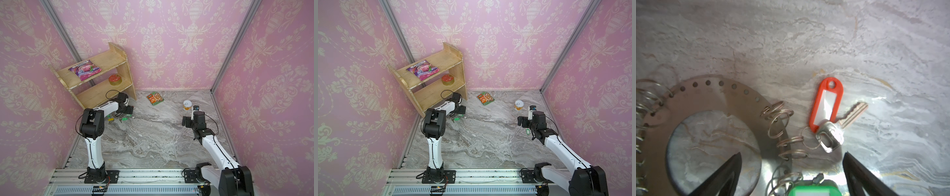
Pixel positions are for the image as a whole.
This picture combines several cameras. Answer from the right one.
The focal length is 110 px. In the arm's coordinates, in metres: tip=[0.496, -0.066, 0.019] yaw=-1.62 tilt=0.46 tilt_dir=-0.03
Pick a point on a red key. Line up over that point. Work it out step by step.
Red key: pixel (826, 103)
Going straight down, the gripper lands at: (790, 155)
Error right in the image ≈ 0.032 m
Error up in the image ≈ 0.045 m
Image right, in the arm's axes = (cos(yaw), sin(yaw)) = (cos(-1.62), sin(-1.62)) = (-0.049, -0.999)
Image up, in the arm's axes = (-sin(yaw), cos(yaw)) = (0.999, -0.049)
Move = error right · image right + error up · image up = 0.032 · (-0.049, -0.999) + 0.045 · (0.999, -0.049) = (0.043, -0.034) m
Goal = tip + move = (0.496, -0.066) + (0.043, -0.034) = (0.539, -0.100) m
Distance to move = √(0.043² + (-0.034)²) = 0.055 m
Lined up before moving (within 0.02 m)? 0.055 ≥ 0.02, so no
